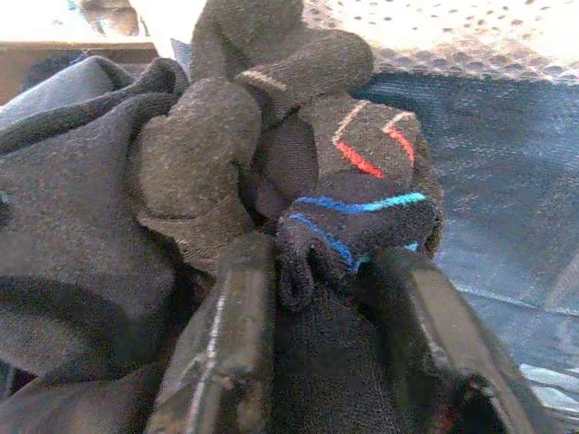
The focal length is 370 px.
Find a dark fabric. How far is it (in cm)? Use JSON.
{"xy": [87, 279], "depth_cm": 11.2}
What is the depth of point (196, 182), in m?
0.110
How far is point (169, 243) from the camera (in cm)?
11.7
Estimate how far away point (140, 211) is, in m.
0.111
